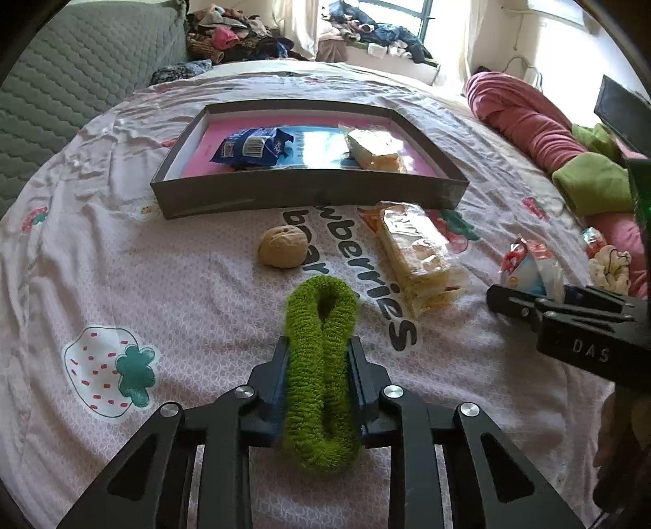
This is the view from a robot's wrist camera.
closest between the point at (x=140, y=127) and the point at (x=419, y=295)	point at (x=419, y=295)
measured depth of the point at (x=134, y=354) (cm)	10.7
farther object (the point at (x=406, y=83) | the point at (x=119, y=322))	point at (x=406, y=83)
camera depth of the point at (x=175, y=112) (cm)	32.7
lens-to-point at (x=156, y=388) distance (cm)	9.9
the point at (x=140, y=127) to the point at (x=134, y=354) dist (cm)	41.7
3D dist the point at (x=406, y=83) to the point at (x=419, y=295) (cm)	126.4
